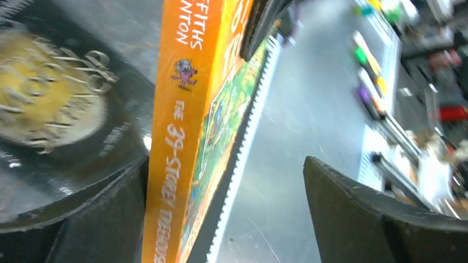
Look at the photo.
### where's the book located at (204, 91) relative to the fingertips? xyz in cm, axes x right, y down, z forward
[-0.8, -3.1, -5.2]

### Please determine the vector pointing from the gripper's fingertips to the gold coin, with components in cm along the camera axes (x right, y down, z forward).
[-17.2, -4.4, 9.2]

